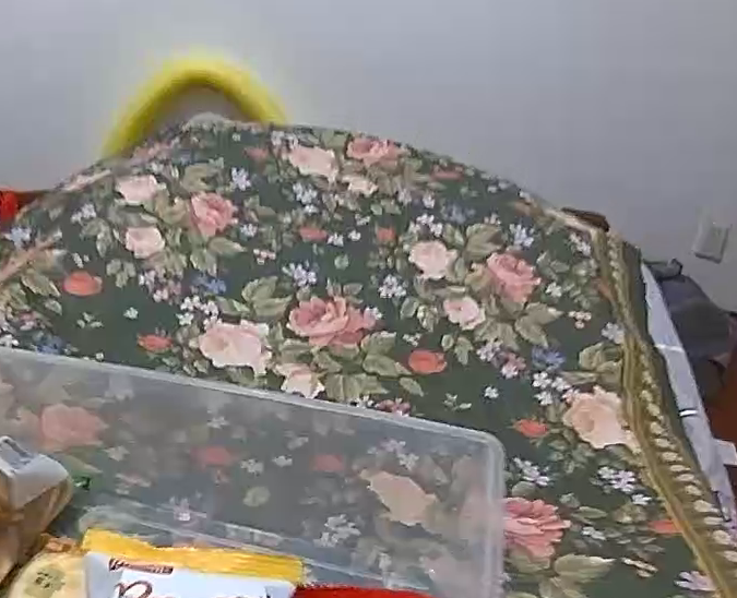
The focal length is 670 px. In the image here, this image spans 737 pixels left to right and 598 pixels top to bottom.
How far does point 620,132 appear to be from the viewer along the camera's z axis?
1484mm

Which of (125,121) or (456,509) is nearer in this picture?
(456,509)

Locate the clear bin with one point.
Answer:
(472,454)

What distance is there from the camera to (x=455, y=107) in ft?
4.826

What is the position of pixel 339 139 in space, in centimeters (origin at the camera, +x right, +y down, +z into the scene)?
(-2.5, -17.3, 72.3)

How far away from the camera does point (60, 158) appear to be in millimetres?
1494

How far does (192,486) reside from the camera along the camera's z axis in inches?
10.19

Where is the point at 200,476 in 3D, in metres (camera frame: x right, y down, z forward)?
(-0.066, 0.070, 0.256)

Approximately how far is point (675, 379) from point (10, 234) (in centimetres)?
59.8

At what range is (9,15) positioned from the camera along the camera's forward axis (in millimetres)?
1305

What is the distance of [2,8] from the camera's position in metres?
1.293

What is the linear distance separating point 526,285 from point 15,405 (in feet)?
1.390

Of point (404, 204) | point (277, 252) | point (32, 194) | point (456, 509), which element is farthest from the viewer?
point (32, 194)

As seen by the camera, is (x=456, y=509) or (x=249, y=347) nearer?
(x=456, y=509)

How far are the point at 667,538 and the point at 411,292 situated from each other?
0.931 ft

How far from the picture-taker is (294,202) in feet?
2.020

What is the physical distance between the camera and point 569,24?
1.363 m

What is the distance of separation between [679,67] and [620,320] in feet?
3.794
